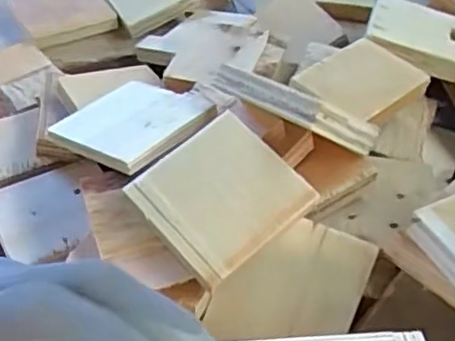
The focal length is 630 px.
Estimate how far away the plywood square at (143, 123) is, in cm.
45.9
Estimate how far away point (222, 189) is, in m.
0.391
